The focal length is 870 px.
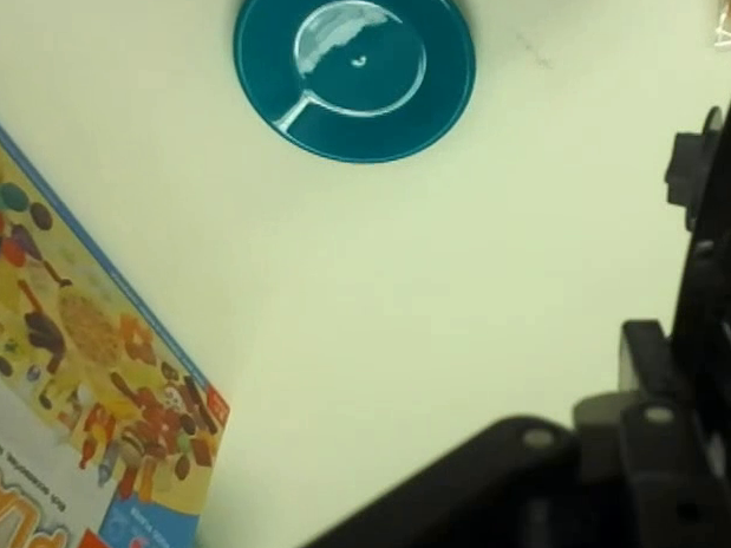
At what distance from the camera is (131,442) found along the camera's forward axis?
42.7 centimetres

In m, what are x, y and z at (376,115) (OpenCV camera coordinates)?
(0.005, -0.069, 0.379)

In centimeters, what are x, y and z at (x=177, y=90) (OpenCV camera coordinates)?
(-7.9, -8.0, 39.3)

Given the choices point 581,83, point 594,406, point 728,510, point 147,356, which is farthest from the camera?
point 147,356

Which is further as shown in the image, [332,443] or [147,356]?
[332,443]

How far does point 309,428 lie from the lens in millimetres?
527

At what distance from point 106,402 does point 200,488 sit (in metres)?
0.08

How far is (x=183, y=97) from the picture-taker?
1.298 feet

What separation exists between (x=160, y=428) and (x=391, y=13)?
0.23 metres

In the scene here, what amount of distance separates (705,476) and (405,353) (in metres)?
0.38

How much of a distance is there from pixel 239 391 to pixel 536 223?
20.2cm

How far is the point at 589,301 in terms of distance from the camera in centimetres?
44.4

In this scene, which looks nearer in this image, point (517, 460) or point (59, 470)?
point (517, 460)

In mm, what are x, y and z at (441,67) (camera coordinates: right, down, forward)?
(32, -86, 361)

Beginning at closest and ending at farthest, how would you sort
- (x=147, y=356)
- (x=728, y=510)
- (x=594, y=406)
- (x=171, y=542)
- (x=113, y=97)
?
(x=728, y=510) < (x=594, y=406) < (x=113, y=97) < (x=171, y=542) < (x=147, y=356)

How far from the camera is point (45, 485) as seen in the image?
0.37 meters

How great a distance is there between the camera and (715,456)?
13.6 centimetres

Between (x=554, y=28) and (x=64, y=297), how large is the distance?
0.811 ft

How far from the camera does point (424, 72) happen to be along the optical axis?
36.5 centimetres

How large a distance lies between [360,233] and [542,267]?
9.3cm

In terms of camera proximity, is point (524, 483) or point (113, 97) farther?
point (113, 97)

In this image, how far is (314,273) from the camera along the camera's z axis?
0.45 metres

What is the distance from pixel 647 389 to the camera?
13.3 centimetres
